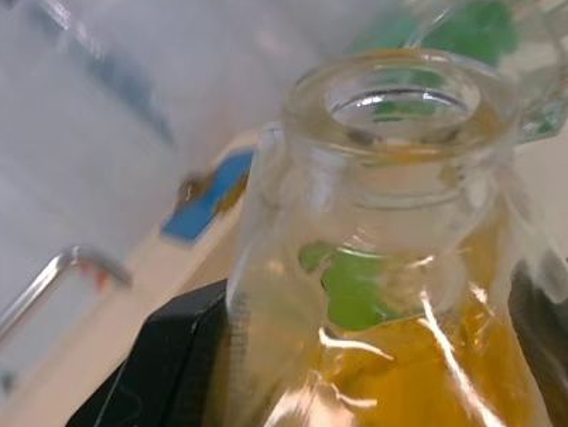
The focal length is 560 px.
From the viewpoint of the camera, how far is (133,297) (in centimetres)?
24.8

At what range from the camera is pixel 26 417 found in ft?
0.766

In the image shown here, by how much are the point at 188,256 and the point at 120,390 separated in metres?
0.171

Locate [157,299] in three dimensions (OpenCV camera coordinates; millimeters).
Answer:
(-50, 34, 229)

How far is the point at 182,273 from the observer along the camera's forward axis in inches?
8.99

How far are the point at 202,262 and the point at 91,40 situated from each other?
0.244 m

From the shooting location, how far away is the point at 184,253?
0.798 feet

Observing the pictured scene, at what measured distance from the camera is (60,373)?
243mm

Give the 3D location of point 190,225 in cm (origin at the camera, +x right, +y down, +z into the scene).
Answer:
(-4.3, 0.6, 26.3)

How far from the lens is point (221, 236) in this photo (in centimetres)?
22.7

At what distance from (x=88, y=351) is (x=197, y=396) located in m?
0.186

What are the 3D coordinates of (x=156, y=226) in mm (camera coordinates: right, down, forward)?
(-69, 7, 310)

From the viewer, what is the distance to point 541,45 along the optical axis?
1.058 ft

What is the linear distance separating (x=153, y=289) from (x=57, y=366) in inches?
2.34

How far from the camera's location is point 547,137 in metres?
0.339

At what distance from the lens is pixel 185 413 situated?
0.218 feet
